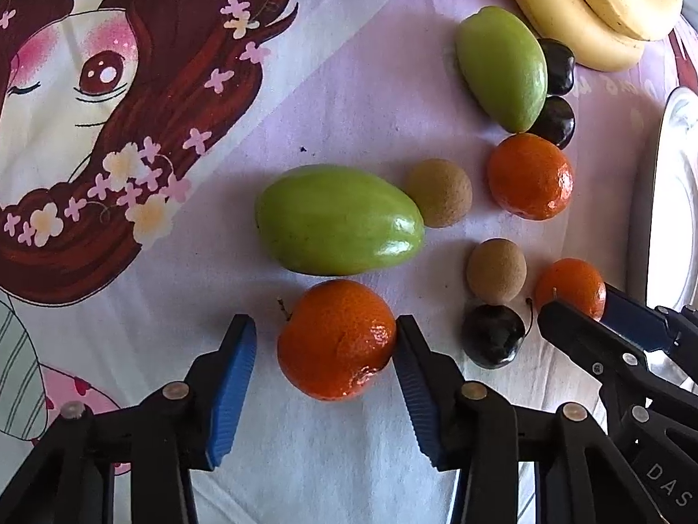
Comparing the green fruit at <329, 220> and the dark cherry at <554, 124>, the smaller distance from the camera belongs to the green fruit.
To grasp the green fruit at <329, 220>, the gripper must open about 3.4 cm.
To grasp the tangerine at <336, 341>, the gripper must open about 3.4 cm.
